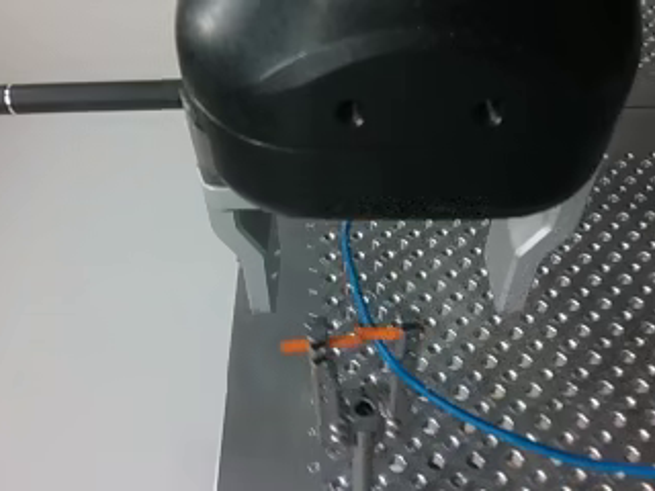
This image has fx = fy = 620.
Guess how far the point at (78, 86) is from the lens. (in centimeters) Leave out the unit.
64
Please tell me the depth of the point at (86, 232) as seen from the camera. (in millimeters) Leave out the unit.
471
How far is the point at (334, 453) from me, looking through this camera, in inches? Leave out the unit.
13
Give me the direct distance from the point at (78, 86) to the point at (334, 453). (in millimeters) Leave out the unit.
488
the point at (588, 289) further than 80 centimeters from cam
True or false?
False
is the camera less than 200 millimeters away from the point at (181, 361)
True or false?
False
